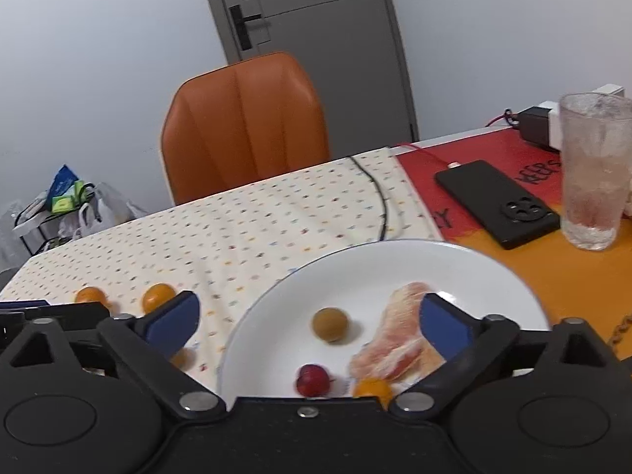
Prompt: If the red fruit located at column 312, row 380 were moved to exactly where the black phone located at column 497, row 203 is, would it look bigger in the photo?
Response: No.

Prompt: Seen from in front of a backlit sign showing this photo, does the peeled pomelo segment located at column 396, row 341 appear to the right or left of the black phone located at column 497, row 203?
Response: Left.

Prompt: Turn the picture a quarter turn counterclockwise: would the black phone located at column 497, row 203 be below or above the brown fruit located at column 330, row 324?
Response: Above.

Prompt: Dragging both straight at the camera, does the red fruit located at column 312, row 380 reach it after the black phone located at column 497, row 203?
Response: No.

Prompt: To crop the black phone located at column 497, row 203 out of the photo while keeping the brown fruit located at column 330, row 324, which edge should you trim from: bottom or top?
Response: Top.

